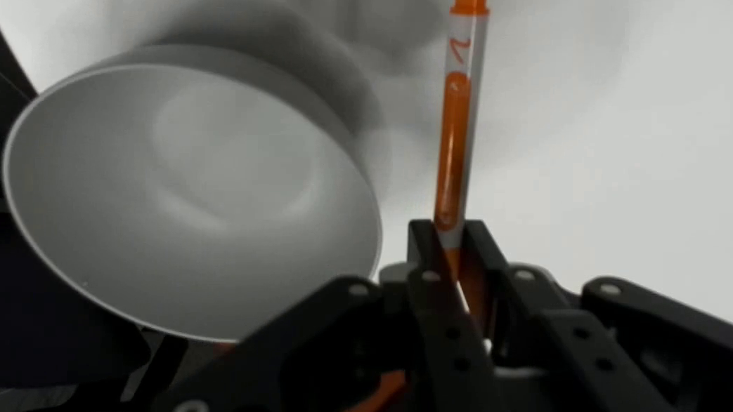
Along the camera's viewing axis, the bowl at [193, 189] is 30 cm out.
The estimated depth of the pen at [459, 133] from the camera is 15 cm.
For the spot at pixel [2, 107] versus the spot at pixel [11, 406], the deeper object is the spot at pixel [11, 406].
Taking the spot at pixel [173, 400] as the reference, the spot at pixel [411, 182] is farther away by 22 cm.
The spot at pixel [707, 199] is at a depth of 30 cm.
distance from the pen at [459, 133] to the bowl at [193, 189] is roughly 20 cm
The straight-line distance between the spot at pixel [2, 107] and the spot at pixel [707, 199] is 140 cm.
